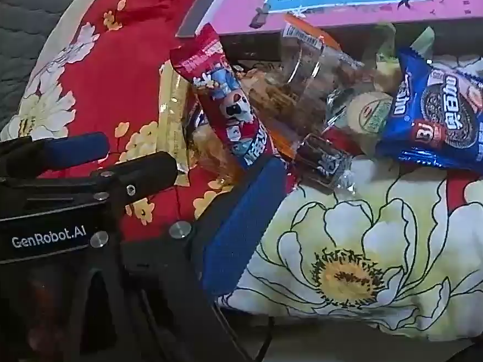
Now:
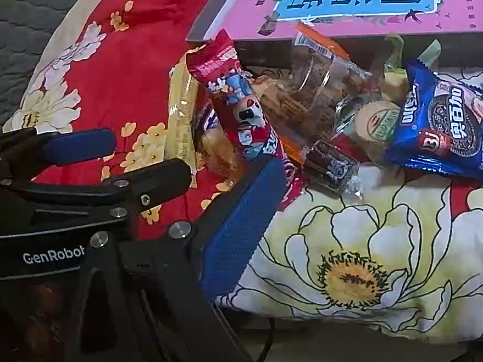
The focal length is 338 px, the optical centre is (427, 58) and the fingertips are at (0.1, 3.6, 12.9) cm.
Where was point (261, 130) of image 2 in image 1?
[249, 125]
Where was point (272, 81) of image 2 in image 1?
[261, 74]
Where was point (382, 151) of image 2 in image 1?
[375, 144]
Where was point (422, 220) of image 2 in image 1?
[418, 214]
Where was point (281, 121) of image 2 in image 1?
[271, 115]
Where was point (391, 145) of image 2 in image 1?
[383, 137]
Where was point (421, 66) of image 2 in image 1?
[414, 55]
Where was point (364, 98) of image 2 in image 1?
[355, 89]
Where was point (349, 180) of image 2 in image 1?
[342, 175]
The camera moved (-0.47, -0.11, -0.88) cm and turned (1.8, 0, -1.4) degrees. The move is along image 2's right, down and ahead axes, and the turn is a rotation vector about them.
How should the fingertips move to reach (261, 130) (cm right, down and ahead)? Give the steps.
Match in image 1: (249, 125)
Lens distortion: too large to triangulate
Estimated depth ≈ 17.9 cm
Right of the camera ≈ -9.8 cm
Down from the camera ≈ 4.2 cm
From the fingertips = (right, down, depth) - fingertips = (-9.8, 4.2, 17.9) - (0.1, 3.6, 12.9) = (-9.9, 0.6, 5.0) cm
If I closed now, would that point be between the fingertips? no
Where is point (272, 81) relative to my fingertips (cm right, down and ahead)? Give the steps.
Match in image 1: (261, 74)
Lens distortion: too large to triangulate
Estimated depth ≈ 23.7 cm
Right of the camera ≈ -11.8 cm
Down from the camera ≈ 1.7 cm
From the fingertips = (right, down, depth) - fingertips = (-11.8, 1.7, 23.7) - (0.1, 3.6, 12.9) = (-11.9, -1.9, 10.8) cm
If I closed now, would that point be between the fingertips? no
